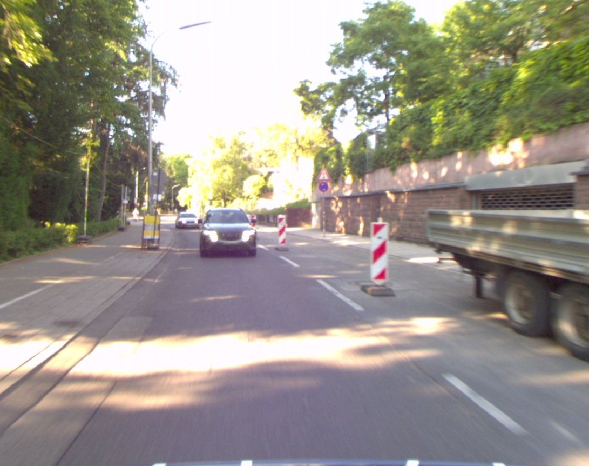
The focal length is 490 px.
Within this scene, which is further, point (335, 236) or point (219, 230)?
point (335, 236)

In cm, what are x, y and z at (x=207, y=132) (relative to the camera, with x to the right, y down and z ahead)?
(-1417, -1579, 7531)

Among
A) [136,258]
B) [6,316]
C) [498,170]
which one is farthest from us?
[498,170]

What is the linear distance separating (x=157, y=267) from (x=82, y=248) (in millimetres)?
5360

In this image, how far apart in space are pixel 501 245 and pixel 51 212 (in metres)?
17.2

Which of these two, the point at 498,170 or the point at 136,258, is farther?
the point at 498,170

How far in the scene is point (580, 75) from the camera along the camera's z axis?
13337mm

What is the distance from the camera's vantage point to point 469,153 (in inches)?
708

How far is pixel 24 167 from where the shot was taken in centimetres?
1292

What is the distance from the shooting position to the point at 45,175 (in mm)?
15175

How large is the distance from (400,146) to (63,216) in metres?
15.5

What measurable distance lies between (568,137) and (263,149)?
5992 cm

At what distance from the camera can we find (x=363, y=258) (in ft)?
53.6

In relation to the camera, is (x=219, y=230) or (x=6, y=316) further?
(x=219, y=230)

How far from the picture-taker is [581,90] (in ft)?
42.1

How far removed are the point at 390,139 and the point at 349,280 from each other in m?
15.9

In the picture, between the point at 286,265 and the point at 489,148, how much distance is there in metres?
7.96

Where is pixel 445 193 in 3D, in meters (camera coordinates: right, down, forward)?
(5.35, -1.47, 18.56)

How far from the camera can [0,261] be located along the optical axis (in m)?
11.3

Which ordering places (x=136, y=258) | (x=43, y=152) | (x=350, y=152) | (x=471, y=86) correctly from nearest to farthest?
(x=43, y=152), (x=136, y=258), (x=471, y=86), (x=350, y=152)

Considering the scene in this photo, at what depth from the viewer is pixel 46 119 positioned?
14.0m

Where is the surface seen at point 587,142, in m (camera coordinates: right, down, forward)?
(7.00, -2.21, 12.66)

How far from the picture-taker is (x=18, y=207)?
13.1 metres
